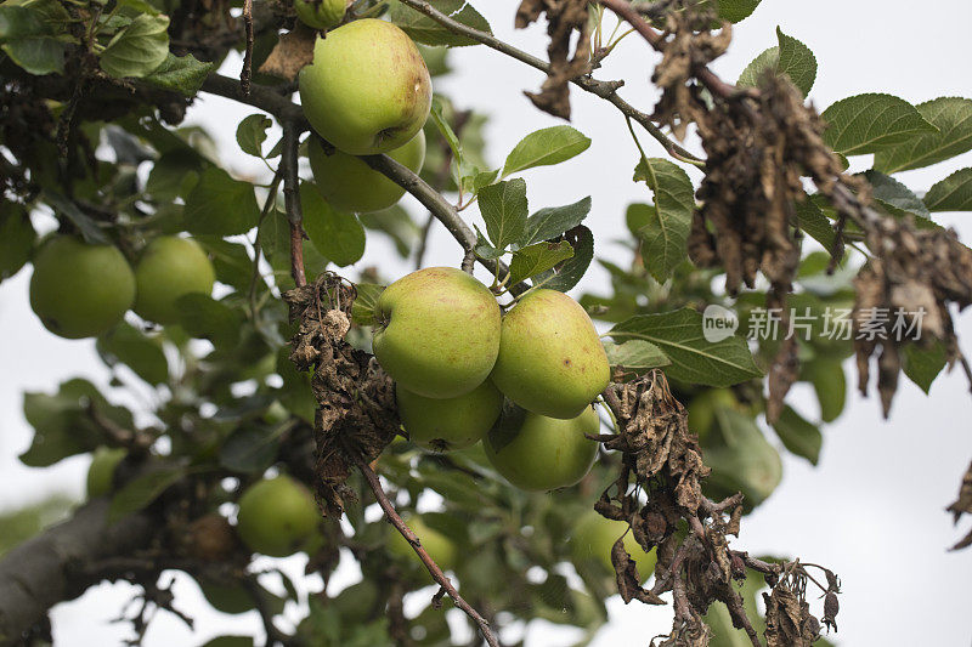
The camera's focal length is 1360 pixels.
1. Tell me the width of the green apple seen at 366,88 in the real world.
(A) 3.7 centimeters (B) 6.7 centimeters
(B)
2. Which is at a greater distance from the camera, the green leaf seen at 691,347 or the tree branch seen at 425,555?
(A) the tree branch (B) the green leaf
(B)
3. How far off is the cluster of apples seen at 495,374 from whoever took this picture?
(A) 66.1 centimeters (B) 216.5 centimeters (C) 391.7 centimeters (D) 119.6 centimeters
(A)
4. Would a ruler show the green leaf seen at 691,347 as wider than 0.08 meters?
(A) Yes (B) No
(B)
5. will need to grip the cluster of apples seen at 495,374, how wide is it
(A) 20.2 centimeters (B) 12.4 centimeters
(B)
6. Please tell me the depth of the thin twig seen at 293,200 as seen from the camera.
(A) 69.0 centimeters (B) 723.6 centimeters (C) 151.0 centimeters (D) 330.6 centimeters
(A)
